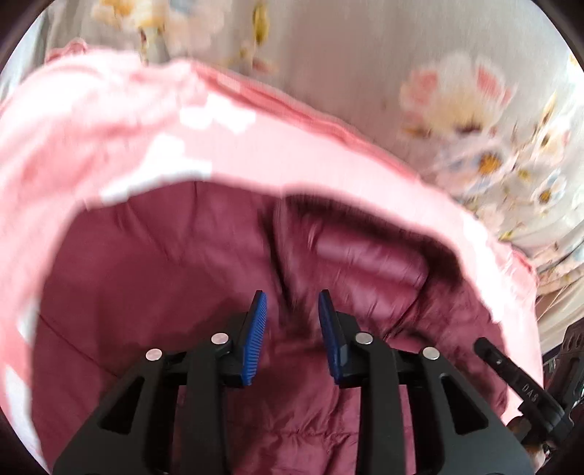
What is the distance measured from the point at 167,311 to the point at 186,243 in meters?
0.05

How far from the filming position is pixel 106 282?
105 millimetres

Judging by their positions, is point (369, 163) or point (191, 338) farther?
point (369, 163)

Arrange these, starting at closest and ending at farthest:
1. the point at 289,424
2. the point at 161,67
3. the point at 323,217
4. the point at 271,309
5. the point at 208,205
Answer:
the point at 289,424 < the point at 271,309 < the point at 208,205 < the point at 323,217 < the point at 161,67

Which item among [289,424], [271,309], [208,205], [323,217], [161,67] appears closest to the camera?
[289,424]

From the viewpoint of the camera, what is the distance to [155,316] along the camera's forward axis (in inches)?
4.33

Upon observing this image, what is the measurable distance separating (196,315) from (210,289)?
0.067 ft

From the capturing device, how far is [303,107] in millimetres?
319

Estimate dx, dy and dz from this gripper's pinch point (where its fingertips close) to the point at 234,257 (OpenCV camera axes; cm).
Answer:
(-4.0, -2.1, 2.5)

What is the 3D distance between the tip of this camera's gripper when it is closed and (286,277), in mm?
33

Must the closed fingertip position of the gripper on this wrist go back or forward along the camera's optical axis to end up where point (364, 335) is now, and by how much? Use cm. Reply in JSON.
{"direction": "back", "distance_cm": 5.4}

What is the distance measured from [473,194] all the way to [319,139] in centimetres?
40.6

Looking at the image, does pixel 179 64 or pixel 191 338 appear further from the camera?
pixel 179 64

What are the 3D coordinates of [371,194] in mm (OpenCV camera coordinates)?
(109, -58, 289)

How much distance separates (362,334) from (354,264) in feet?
0.46

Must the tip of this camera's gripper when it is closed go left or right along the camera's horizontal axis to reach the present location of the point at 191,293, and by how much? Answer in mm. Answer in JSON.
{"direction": "left", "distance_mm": 63}

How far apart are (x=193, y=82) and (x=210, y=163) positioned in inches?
7.40

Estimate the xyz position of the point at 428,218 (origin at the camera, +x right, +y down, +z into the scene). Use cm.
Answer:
(22.0, -3.1, 31.3)

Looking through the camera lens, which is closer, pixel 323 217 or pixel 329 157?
pixel 323 217

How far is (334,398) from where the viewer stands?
119mm

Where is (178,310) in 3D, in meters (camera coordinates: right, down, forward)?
(-0.068, 0.044, 0.119)

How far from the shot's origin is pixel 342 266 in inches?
8.09

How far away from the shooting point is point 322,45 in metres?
0.22

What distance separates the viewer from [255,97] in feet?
0.98

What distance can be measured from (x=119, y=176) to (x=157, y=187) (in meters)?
0.06

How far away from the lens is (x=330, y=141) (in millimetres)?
335

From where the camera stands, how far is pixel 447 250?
0.21m
